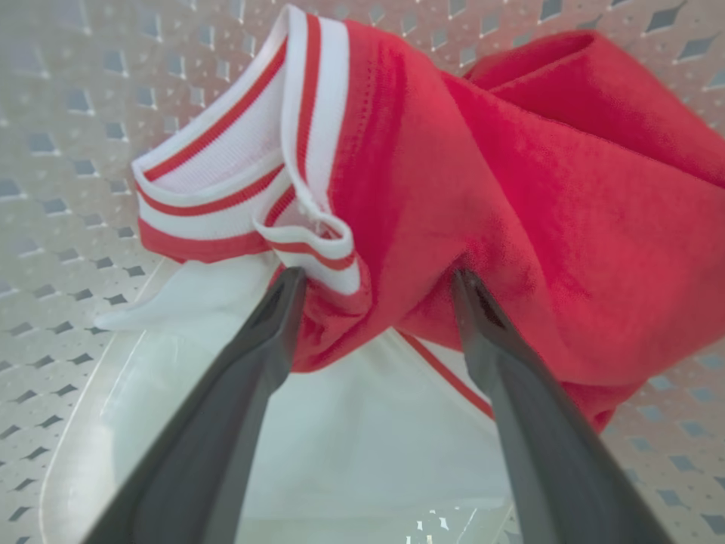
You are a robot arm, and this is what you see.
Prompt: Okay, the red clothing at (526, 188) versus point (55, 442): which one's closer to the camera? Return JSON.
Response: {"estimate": "red clothing at (526, 188)"}

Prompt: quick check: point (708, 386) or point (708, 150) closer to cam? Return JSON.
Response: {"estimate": "point (708, 150)"}

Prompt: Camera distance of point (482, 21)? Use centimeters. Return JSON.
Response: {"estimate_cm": 11}

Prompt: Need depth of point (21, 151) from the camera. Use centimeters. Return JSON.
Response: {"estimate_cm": 7}

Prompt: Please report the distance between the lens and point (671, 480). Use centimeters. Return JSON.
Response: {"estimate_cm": 13}

